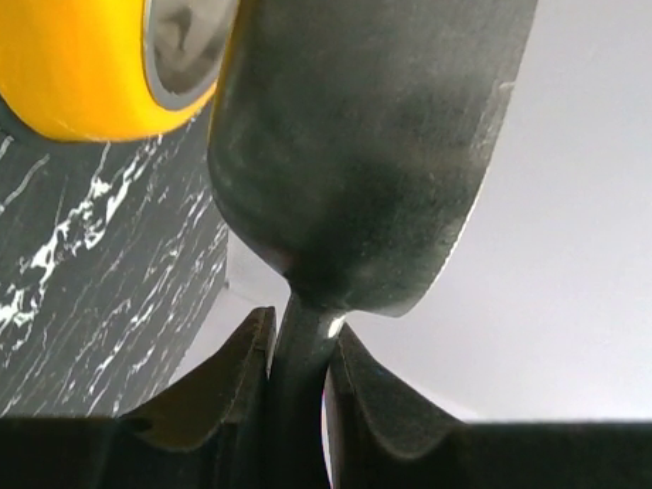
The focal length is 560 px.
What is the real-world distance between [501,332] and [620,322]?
0.157m

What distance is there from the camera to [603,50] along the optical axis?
351 millimetres

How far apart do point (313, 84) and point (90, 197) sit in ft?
0.841

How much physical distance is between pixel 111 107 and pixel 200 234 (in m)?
0.413

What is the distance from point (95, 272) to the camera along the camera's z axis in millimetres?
367

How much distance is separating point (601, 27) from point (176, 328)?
575 mm

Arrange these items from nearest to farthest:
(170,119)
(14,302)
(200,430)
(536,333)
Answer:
(200,430) → (170,119) → (14,302) → (536,333)

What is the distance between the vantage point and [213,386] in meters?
0.091

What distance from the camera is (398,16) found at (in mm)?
87

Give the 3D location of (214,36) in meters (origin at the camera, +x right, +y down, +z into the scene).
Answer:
(-0.055, -0.104, 0.276)

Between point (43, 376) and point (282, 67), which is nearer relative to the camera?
point (282, 67)

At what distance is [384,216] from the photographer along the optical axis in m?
0.096

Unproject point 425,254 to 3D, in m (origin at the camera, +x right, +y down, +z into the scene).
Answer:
(0.018, 0.002, 0.099)

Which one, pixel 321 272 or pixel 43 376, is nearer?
pixel 321 272

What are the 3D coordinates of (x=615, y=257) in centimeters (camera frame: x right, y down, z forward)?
(26.6, 1.2, 51.6)

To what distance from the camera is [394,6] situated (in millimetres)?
87

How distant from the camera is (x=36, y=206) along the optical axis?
259mm

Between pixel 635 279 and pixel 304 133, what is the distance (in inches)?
21.08

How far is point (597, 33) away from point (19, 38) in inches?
12.63

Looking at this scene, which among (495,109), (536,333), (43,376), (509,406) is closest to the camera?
(495,109)

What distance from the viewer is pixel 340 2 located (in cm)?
8.8

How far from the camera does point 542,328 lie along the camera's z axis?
2.233 ft

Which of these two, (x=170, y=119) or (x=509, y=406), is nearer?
(x=170, y=119)
